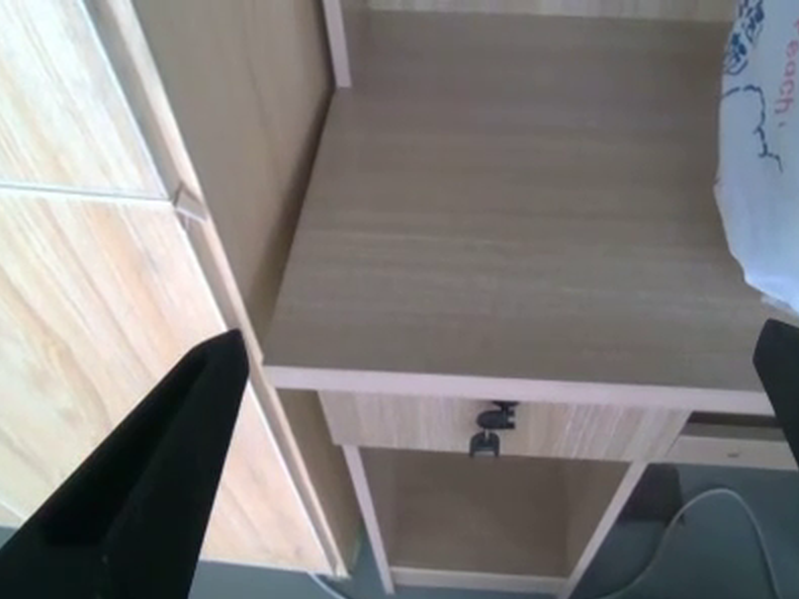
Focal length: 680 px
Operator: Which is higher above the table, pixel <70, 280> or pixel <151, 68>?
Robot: pixel <151, 68>
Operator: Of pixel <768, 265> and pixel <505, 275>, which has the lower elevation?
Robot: pixel <505, 275>
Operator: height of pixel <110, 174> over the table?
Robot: 126 millimeters
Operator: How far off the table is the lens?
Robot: 382 millimeters
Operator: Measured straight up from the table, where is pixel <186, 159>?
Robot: 126 millimeters
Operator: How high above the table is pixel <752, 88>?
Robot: 92 millimeters
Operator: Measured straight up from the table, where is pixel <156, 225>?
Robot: 87 millimeters
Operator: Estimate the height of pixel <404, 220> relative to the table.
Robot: 0 millimeters
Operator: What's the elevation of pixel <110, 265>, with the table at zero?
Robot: 45 millimeters
